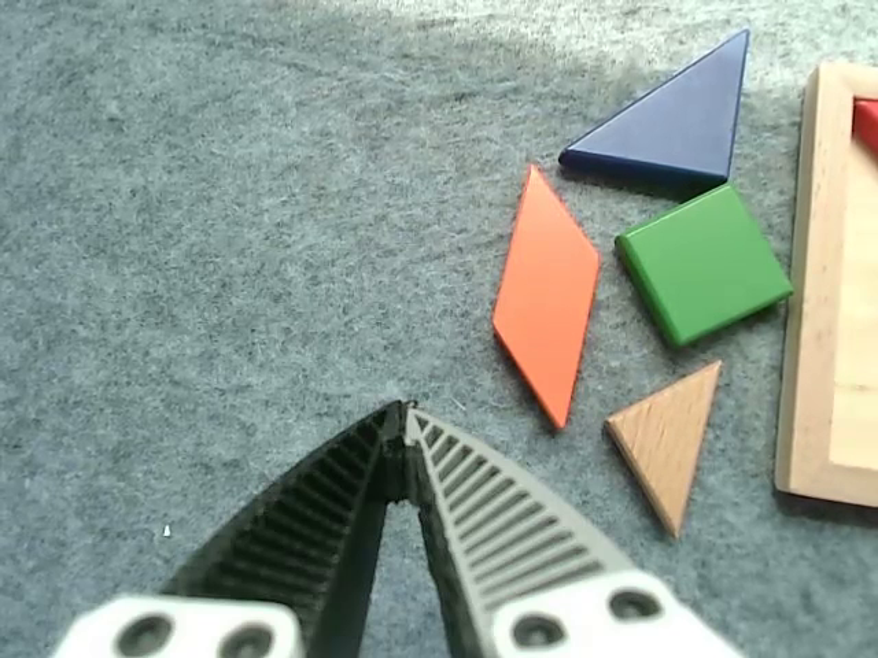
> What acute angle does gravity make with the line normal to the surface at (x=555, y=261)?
1°
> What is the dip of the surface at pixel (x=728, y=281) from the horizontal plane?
1°
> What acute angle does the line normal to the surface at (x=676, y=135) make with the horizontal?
89°
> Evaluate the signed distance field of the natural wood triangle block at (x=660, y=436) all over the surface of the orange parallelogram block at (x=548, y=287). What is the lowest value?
1cm
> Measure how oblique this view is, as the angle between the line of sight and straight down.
10°
